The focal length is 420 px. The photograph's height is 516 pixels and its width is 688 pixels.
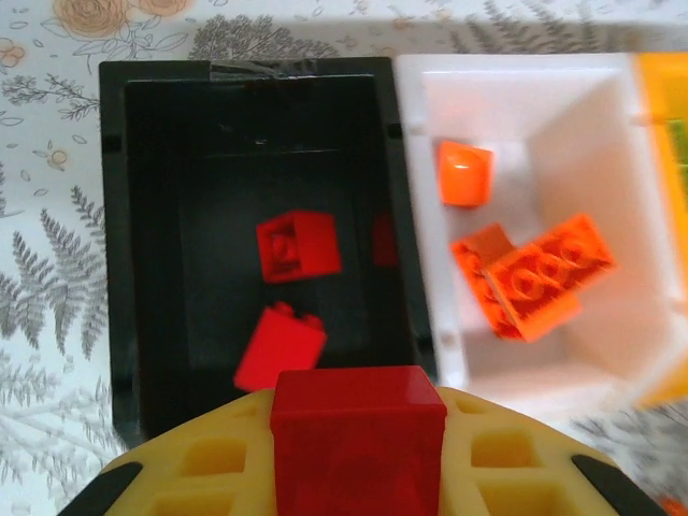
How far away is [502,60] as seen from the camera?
0.191m

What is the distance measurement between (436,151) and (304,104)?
0.088 metres

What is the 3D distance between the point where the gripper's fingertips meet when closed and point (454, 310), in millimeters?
87

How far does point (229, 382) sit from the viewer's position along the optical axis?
22.2cm

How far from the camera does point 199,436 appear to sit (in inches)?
2.78

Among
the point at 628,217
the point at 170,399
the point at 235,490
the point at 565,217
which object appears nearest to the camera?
the point at 235,490

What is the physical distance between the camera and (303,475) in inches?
2.43

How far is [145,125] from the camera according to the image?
0.585 ft

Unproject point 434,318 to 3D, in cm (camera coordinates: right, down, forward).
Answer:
(3.5, 2.4, 16.7)

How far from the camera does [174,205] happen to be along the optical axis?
0.222 meters

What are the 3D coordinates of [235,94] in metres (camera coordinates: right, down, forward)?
(-0.048, -0.071, 0.179)

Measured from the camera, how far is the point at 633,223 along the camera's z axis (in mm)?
199

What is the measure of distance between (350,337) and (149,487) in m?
0.180

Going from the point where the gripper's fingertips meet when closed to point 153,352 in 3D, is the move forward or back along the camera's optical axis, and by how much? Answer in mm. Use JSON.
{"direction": "forward", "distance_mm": 71}

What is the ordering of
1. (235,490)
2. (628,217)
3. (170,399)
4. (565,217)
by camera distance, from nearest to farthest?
(235,490), (170,399), (628,217), (565,217)

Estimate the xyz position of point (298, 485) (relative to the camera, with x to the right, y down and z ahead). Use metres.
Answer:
(-0.007, 0.033, 0.060)

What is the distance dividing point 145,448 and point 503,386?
0.626 feet

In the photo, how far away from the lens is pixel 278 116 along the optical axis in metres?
0.202

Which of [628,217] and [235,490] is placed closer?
[235,490]

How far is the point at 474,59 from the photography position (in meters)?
0.188

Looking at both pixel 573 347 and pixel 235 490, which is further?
pixel 573 347

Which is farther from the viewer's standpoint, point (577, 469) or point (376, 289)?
point (376, 289)

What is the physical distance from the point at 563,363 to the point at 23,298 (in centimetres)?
30.1

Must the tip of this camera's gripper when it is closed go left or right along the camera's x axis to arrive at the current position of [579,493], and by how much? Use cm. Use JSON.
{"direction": "right", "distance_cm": 2.9}

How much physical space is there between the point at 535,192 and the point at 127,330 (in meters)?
0.242

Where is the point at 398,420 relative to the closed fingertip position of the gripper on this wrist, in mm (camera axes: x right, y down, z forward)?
(5, -11, -34)

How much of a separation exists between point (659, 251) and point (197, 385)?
0.234 m
